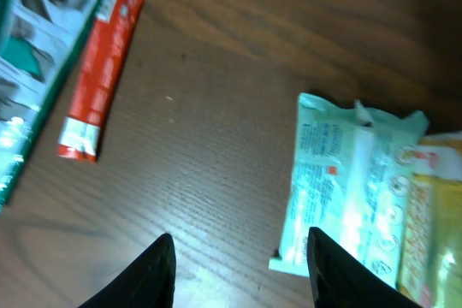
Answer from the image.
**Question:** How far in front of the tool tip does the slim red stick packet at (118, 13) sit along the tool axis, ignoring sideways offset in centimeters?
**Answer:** 17.5 cm

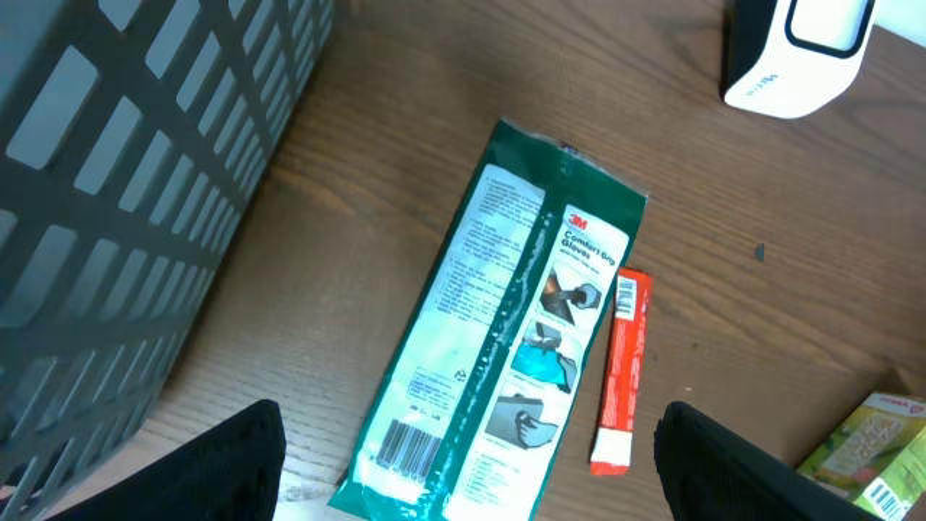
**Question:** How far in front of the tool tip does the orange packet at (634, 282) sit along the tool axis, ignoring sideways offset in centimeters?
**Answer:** 25.7 cm

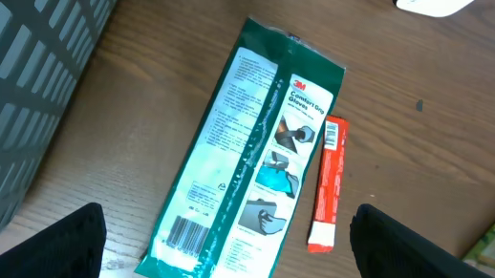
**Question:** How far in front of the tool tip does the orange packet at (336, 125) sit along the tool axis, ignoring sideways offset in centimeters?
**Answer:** 25.7 cm

